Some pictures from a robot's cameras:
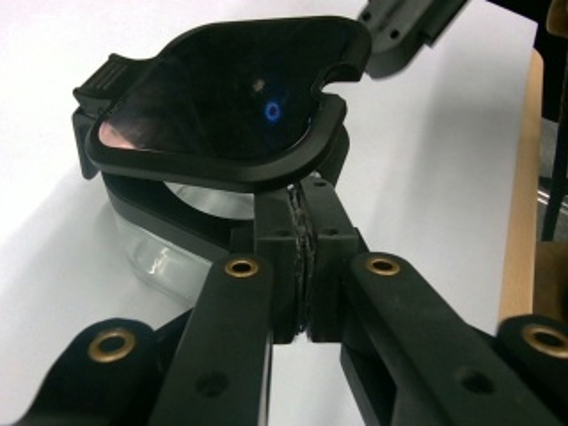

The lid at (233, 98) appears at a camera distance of 11.5 cm.
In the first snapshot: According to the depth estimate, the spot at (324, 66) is 11.5 cm from the camera.
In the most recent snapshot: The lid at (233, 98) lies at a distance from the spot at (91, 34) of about 20.2 cm.
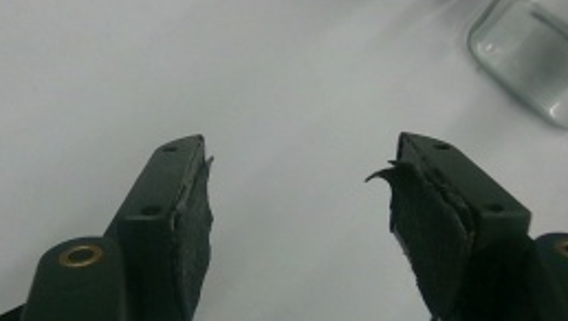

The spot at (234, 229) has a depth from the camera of 17.9 cm.
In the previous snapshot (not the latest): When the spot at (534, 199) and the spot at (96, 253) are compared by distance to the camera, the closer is the spot at (96, 253).
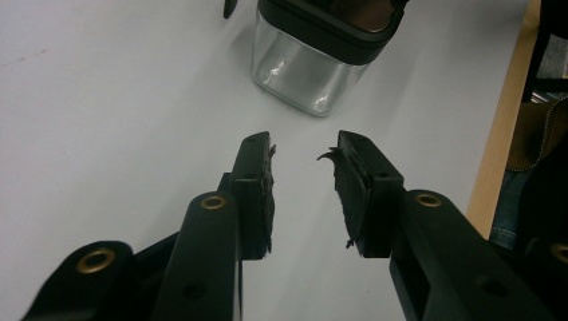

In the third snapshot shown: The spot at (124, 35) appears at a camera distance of 21.3 cm.
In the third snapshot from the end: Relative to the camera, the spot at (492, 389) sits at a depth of 4.8 cm.
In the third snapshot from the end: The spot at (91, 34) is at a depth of 25.5 cm.
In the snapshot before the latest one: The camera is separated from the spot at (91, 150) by 18.1 cm.
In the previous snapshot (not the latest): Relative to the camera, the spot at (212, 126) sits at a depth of 19.6 cm.
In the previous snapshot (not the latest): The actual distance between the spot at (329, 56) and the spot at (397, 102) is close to 3.8 cm.
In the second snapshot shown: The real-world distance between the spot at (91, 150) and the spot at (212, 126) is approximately 4.8 cm.
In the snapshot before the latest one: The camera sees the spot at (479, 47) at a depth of 23.3 cm.
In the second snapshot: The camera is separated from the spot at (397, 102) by 22.0 cm.
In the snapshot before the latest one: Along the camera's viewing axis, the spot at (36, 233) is 16.3 cm out.
